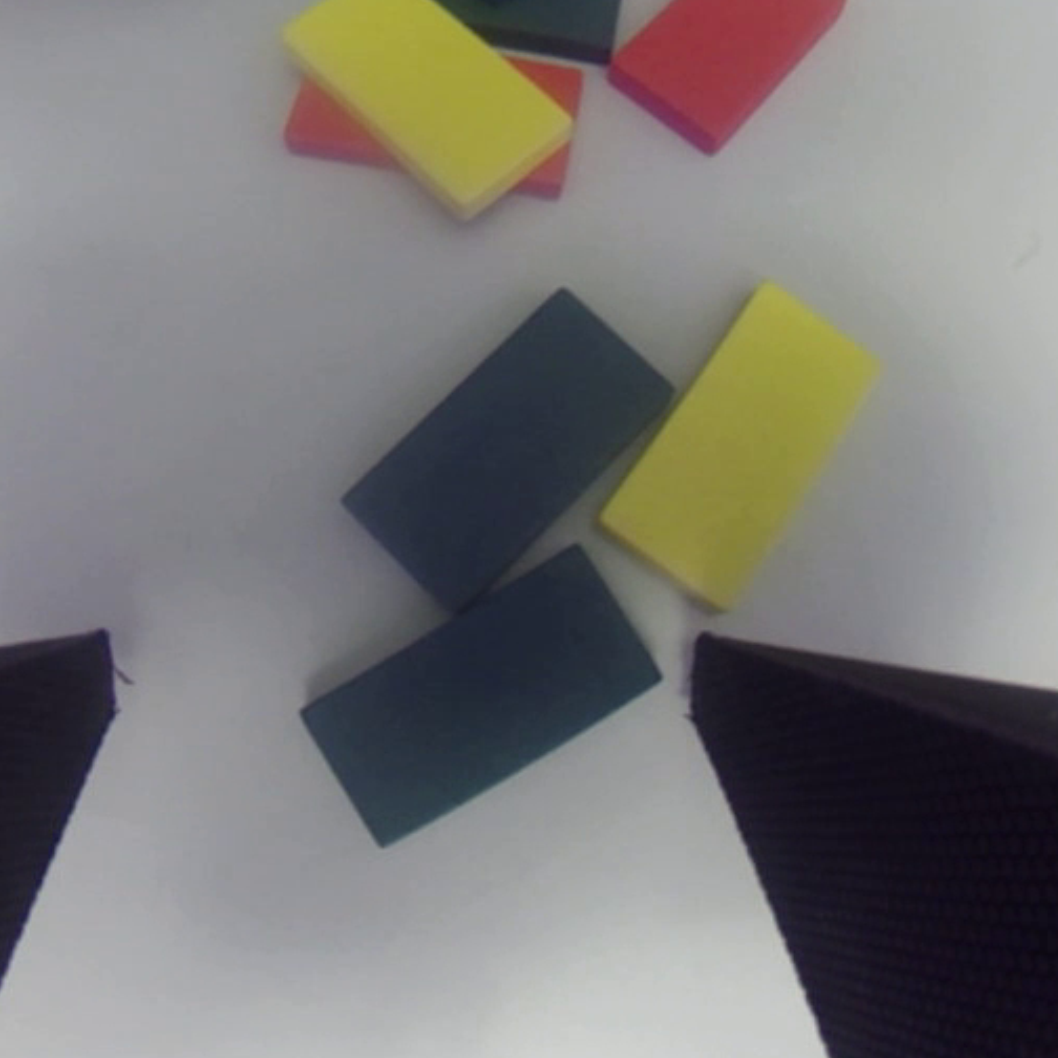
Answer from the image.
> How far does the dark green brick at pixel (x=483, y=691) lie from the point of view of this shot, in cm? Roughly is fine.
About 12 cm from the camera.
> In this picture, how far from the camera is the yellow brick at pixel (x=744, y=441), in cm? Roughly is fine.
Its depth is about 12 cm.
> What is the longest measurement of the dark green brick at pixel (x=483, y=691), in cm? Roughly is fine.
About 4 cm.
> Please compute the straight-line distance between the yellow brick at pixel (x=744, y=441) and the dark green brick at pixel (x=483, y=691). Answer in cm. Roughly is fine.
Somewhere around 5 cm.
